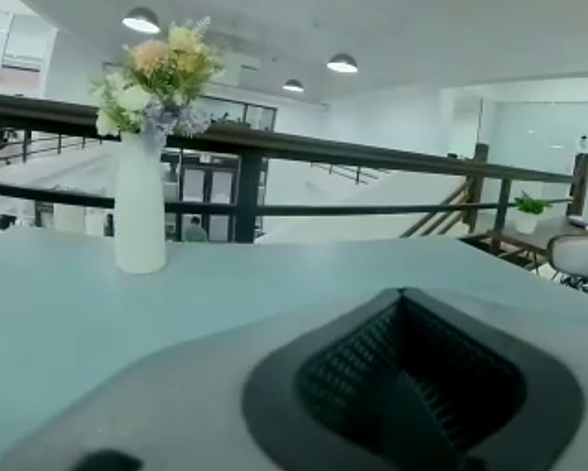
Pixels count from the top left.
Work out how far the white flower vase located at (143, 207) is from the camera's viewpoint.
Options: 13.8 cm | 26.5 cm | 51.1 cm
51.1 cm
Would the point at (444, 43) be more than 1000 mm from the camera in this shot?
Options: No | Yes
Yes
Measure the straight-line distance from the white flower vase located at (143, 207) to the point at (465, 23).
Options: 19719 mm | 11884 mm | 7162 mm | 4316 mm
4316 mm
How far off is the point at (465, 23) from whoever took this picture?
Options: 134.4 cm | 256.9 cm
256.9 cm
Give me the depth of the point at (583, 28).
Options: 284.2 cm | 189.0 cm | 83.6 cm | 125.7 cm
125.7 cm
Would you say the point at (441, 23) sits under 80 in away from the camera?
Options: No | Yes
No
